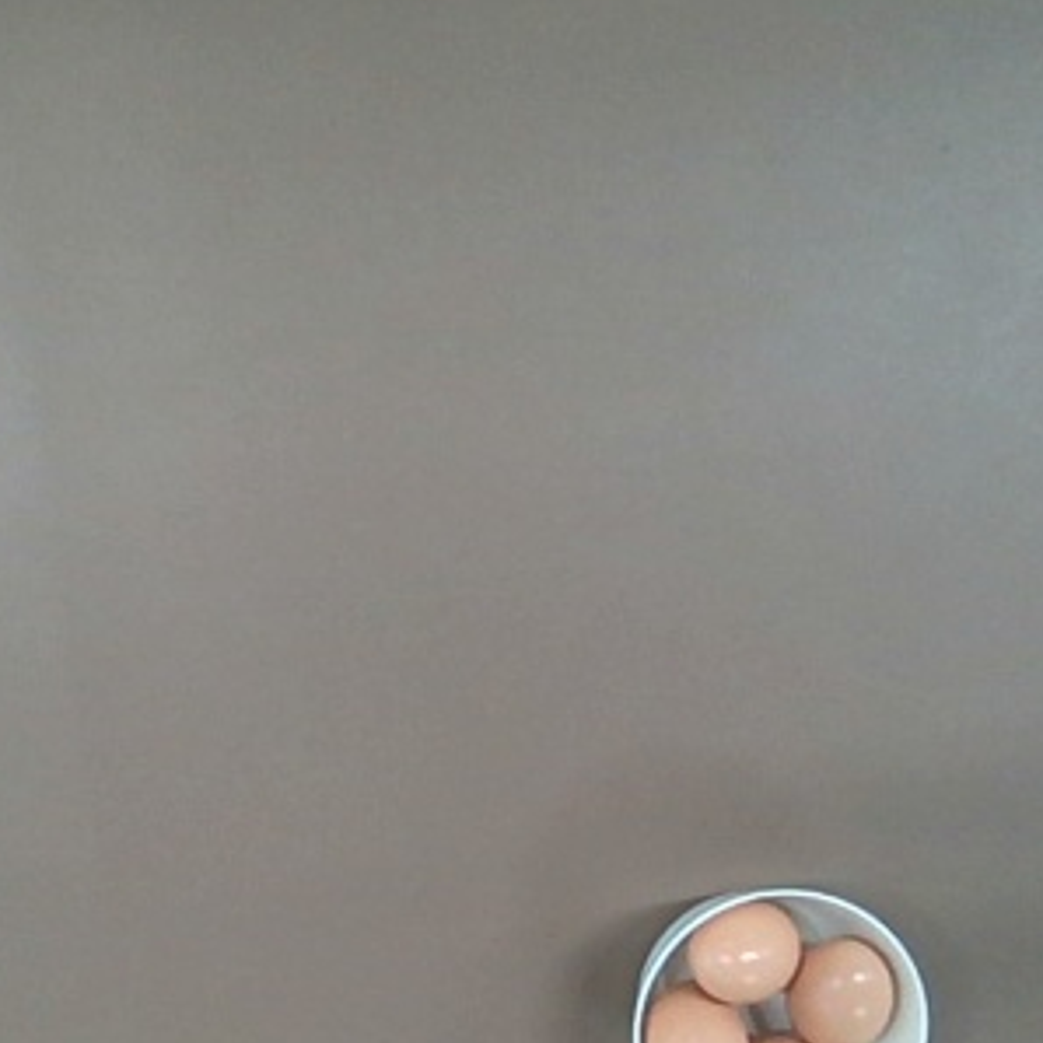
Prompt: Would the smooth tan egg seen at (743, 957) make it through a 30 mm-wide passage? Yes or no?
Response: No

Prompt: How far do you reckon the smooth tan egg seen at (743, 957) is from the small smooth tan-orange oval egg seen at (698, 1037)? A rough figure will do.
Response: 37 mm

